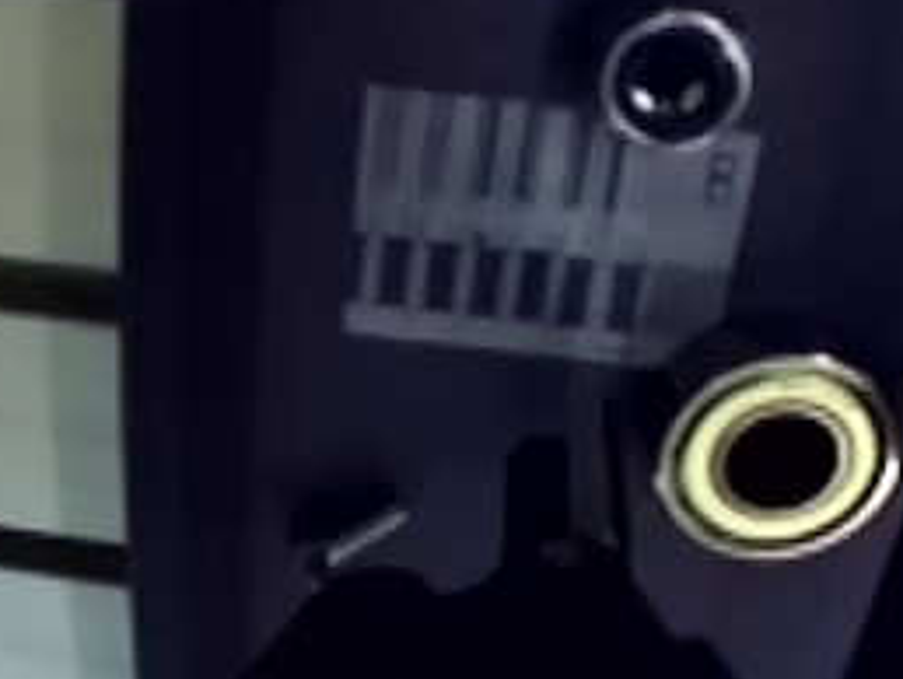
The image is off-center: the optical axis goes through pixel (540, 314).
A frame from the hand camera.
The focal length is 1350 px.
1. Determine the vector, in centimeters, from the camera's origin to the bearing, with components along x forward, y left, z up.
18.1, -3.3, -1.9
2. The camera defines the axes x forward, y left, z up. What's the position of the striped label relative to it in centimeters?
17.2, 0.0, 1.4
